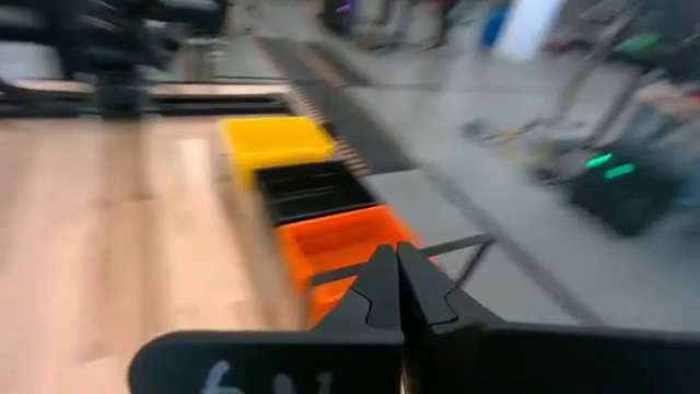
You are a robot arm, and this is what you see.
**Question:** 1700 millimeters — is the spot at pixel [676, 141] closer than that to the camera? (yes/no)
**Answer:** No

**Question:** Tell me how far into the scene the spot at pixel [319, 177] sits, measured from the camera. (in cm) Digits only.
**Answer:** 57.3

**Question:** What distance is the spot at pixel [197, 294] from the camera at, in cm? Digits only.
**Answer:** 46.0

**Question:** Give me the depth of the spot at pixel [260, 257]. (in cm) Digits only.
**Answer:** 53.1

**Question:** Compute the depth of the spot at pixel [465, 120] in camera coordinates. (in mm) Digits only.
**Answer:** 3577

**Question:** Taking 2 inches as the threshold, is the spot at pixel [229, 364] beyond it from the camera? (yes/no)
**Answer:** No

